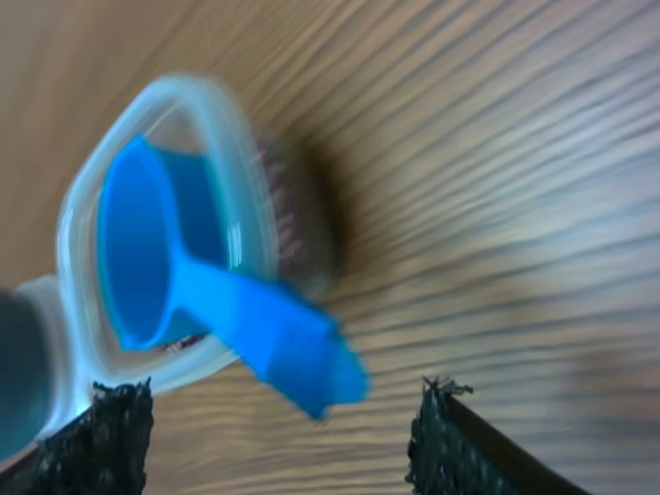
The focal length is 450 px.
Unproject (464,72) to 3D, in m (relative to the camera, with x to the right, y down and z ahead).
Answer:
(0.049, -0.064, 0.168)

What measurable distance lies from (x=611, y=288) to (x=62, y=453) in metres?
0.148

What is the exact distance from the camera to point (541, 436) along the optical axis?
0.155 metres

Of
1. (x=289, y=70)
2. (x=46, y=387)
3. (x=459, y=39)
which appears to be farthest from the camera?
(x=46, y=387)

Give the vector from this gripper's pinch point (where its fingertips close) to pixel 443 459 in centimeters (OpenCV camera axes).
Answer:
(2.9, 0.4, -1.1)

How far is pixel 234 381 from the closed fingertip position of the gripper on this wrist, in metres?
0.177

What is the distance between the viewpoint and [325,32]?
209 mm

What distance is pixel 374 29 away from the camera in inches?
7.55

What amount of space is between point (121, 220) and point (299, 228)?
9.9 centimetres

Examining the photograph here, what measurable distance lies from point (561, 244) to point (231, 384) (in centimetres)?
19.1

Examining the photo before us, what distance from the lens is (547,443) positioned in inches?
6.05

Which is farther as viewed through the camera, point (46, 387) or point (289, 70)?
point (46, 387)

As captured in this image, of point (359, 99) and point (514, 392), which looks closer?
point (514, 392)

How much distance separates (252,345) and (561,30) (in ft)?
0.453

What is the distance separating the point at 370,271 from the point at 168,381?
9.5 centimetres

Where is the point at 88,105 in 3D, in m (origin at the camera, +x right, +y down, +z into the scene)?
(-0.220, -0.130, 0.386)

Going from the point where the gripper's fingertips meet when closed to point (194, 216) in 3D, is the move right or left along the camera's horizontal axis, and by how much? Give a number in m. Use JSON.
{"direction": "left", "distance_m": 0.042}

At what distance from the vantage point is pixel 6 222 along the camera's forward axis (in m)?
0.574

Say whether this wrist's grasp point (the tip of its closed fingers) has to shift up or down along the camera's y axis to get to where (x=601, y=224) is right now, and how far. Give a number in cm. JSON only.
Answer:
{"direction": "up", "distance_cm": 4.1}

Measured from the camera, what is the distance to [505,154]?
160 millimetres

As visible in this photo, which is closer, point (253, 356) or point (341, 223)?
point (253, 356)

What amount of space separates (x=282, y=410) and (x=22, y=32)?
1.598 feet

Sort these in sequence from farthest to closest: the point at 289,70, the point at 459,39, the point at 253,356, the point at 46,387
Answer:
the point at 46,387 > the point at 289,70 > the point at 459,39 > the point at 253,356

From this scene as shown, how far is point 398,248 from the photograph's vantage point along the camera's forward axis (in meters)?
0.187

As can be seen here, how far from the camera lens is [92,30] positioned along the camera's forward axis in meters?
0.378

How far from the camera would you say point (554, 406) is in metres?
0.152

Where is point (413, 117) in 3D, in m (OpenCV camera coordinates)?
(0.033, -0.052, 0.182)
